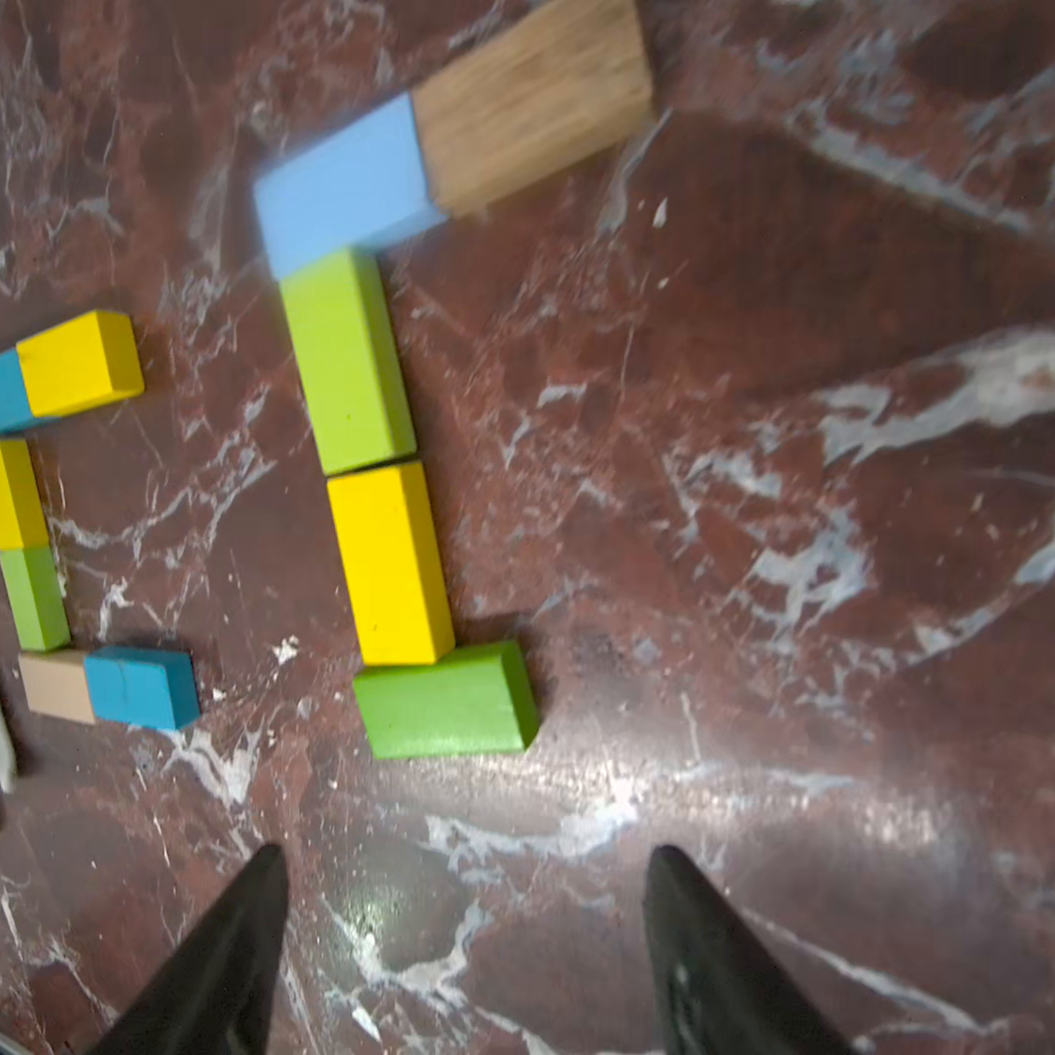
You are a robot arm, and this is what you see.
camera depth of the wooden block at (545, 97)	0.146 meters
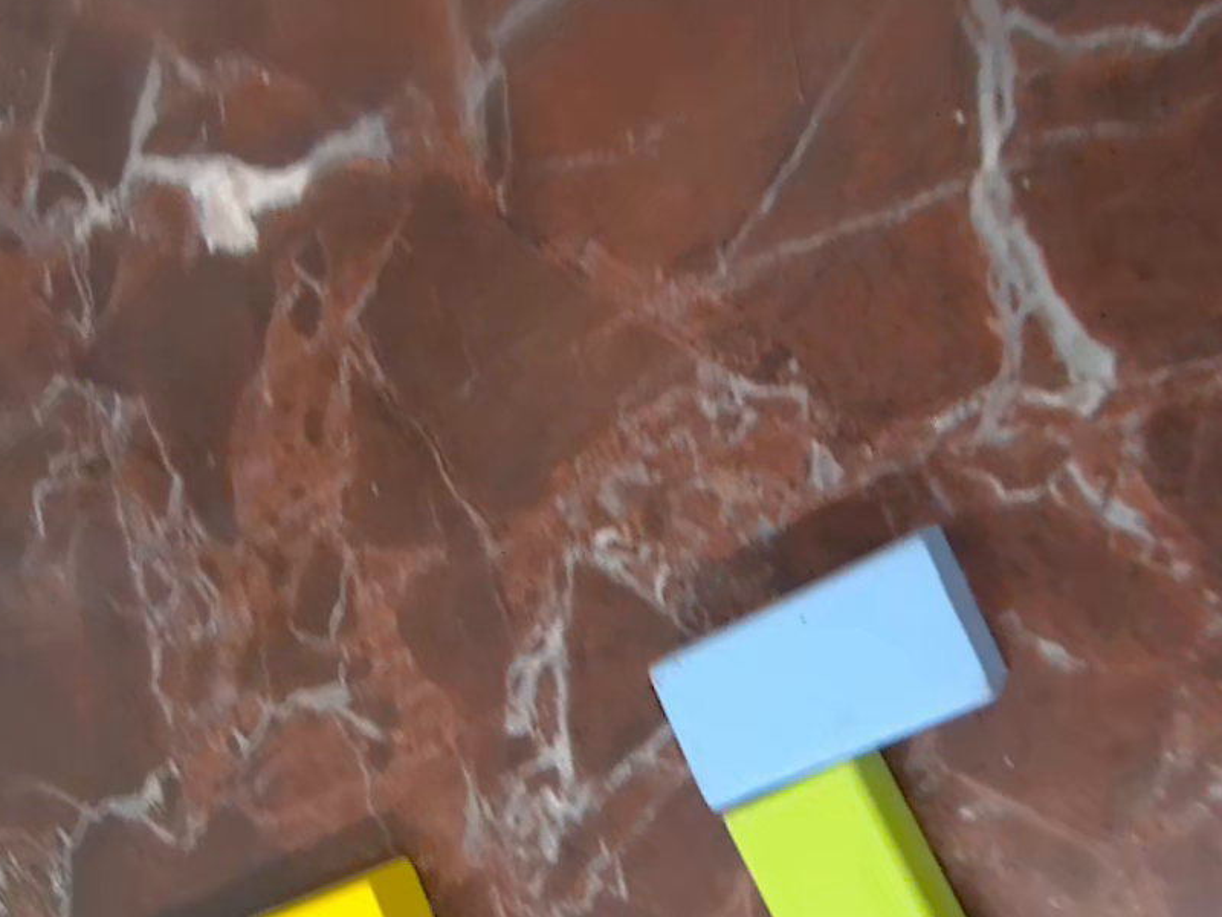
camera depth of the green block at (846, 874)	0.191 meters
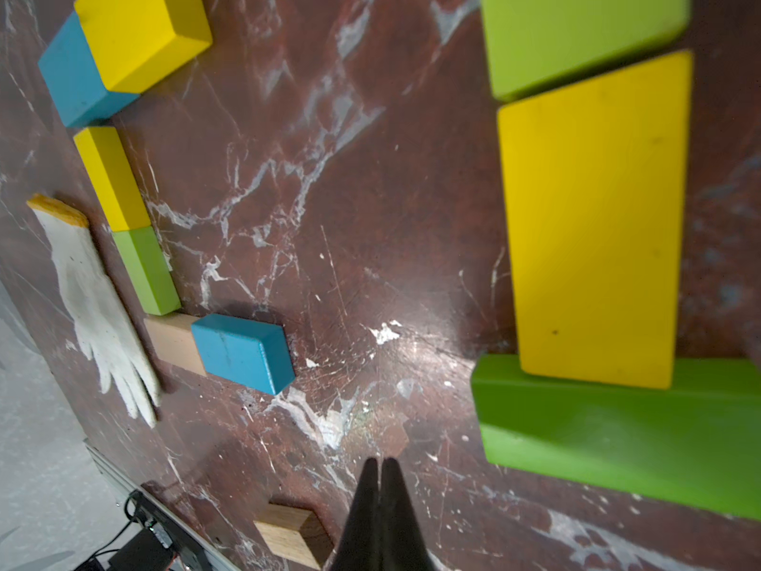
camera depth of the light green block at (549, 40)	0.059 meters
